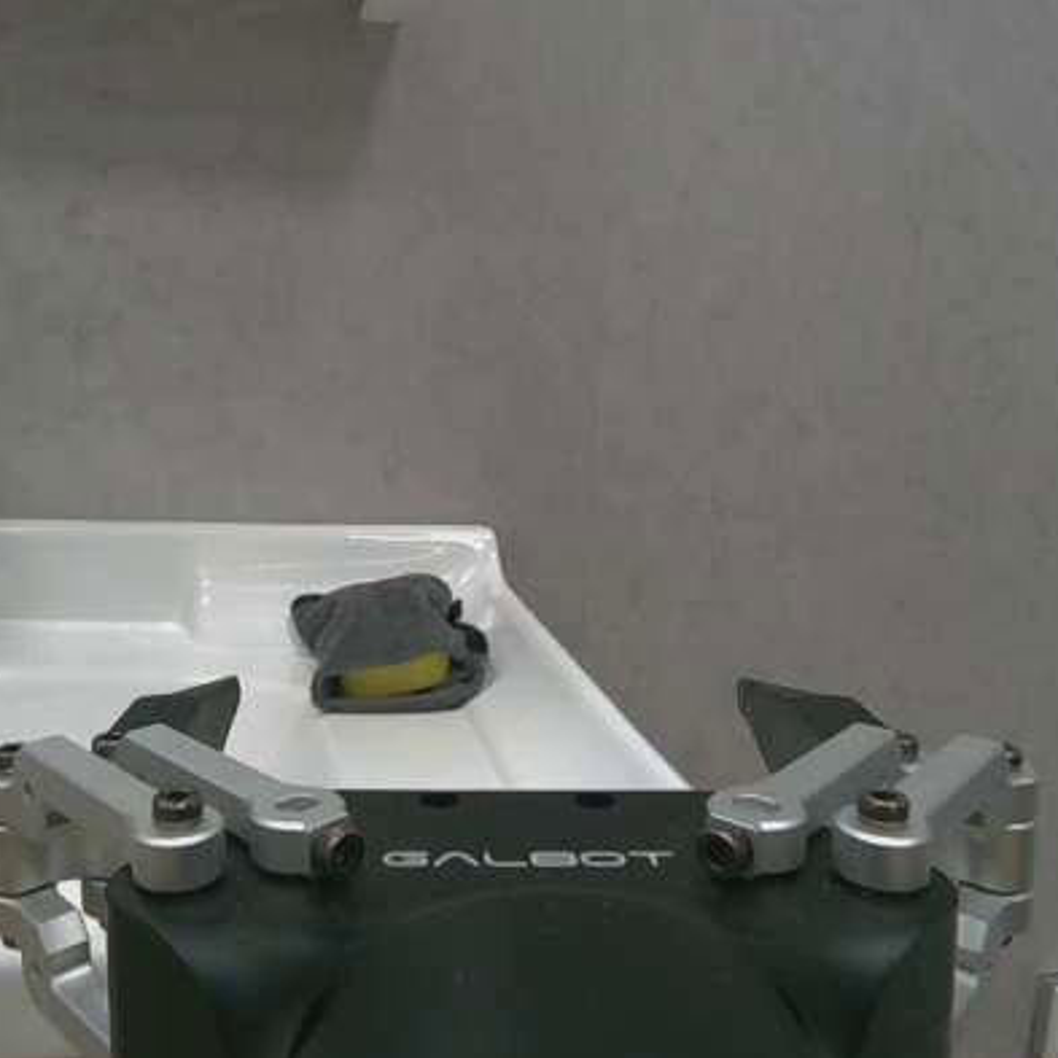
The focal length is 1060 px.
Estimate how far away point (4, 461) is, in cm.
74.3
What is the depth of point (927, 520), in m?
0.873
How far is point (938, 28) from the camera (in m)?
0.813
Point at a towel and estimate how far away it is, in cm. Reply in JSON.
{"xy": [391, 642], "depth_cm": 62.2}
